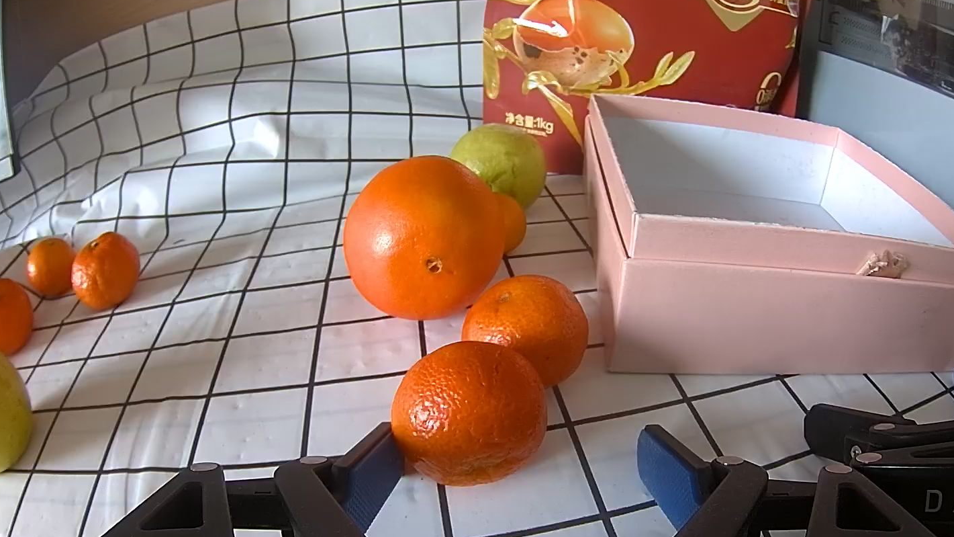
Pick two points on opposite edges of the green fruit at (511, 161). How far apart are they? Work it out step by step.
Real size ≈ 5.2 cm
Endpoints: (471, 130), (542, 186)
Apparent size = √((542 − 471)² + (186 − 130)²) = 90 px
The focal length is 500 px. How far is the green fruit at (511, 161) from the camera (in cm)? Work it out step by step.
Distance = focal length × real size / apparent size = 500 × 5.2 / 90 = 28.9 cm
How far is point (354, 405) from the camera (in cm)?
17.9
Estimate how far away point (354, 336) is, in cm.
21.1
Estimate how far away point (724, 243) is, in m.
0.157
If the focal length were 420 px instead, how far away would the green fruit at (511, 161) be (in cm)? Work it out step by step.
Distance = focal length × real size / apparent size = 420 × 5.2 / 90 = 24.3 cm
